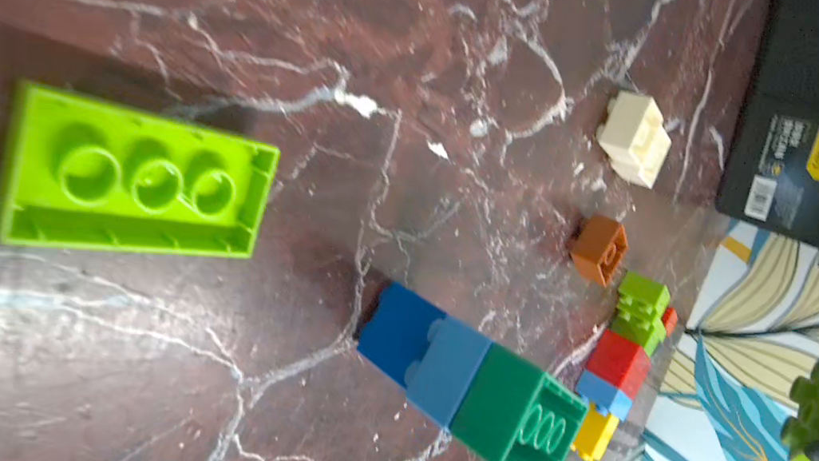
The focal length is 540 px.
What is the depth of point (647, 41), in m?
0.34
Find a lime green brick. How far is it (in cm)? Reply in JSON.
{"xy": [126, 180], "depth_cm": 13.0}
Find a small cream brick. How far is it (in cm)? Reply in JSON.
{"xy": [631, 137], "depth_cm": 31.2}
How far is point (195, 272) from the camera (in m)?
0.17
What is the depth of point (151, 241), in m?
0.14
